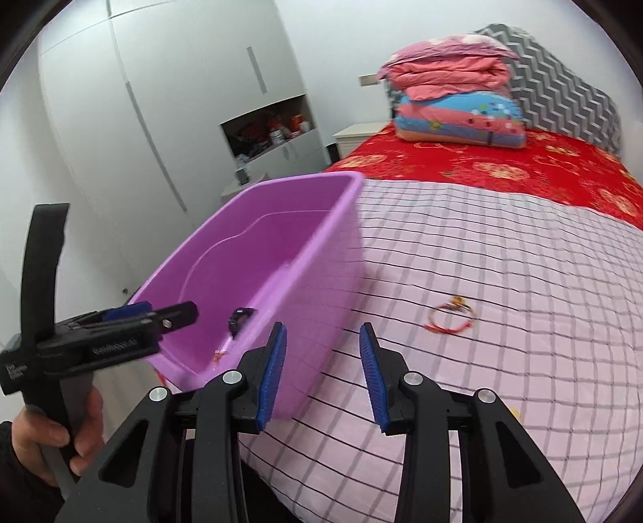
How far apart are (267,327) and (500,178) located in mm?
842

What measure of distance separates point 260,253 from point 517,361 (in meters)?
0.49

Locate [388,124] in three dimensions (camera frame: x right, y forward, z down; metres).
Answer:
(0.452, 1.470, -0.937)

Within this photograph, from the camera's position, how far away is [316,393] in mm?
304

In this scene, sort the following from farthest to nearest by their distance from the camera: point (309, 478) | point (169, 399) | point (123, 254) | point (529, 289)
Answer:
point (123, 254) > point (529, 289) > point (309, 478) > point (169, 399)

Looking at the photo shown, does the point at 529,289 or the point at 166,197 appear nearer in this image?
the point at 529,289

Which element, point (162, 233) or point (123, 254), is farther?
point (162, 233)

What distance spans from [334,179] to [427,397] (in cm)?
35.5

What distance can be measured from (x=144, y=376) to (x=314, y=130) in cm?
244.9

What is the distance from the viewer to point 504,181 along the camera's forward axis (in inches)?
24.15

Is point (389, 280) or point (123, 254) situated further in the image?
point (123, 254)

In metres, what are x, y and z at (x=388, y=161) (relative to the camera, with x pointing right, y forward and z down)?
(0.266, 0.909, -0.399)

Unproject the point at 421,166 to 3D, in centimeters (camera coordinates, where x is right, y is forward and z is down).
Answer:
(36.7, 81.4, -35.4)

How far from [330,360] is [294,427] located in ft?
0.36

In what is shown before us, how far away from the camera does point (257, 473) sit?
23.7cm

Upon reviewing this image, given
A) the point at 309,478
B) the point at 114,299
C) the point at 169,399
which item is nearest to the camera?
the point at 169,399

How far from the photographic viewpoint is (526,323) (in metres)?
0.28

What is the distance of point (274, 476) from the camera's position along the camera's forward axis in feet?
0.75

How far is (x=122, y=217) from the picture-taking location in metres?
1.07

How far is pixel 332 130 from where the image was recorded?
2182 millimetres

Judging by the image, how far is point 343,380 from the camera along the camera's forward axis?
0.31 metres

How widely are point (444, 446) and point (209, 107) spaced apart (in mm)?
1868

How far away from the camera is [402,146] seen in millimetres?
1039
